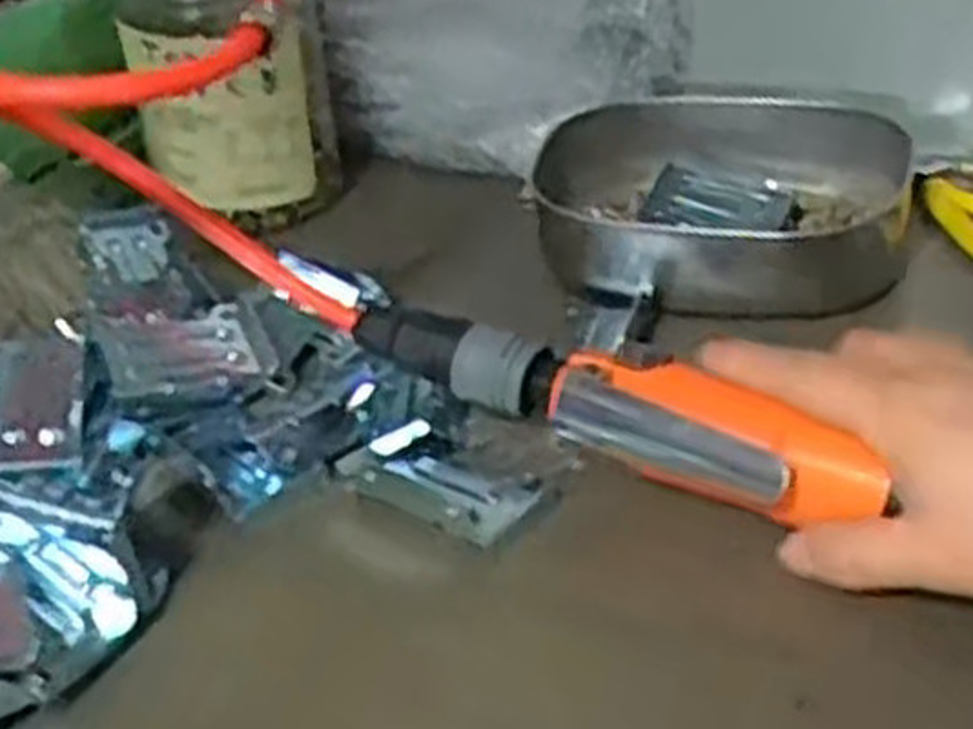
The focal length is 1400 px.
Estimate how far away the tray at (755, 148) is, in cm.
58.5
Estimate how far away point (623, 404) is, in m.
0.445
